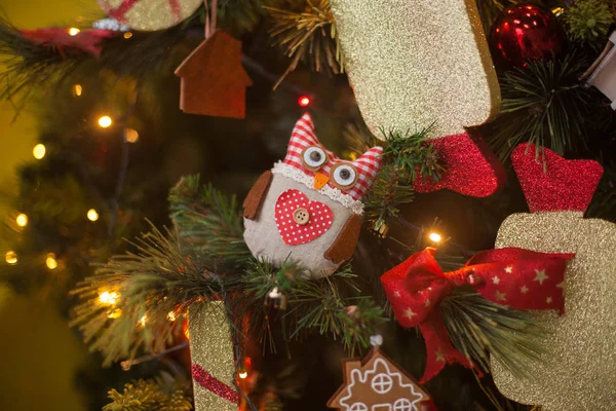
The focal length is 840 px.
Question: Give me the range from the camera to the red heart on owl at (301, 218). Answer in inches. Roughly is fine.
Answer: 28 inches

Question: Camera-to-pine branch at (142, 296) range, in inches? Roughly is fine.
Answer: 27 inches

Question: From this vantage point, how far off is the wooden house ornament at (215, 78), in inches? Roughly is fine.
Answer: 30 inches

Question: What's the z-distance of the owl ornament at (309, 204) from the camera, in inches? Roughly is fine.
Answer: 28 inches

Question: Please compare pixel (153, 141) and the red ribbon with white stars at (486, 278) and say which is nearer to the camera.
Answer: the red ribbon with white stars at (486, 278)

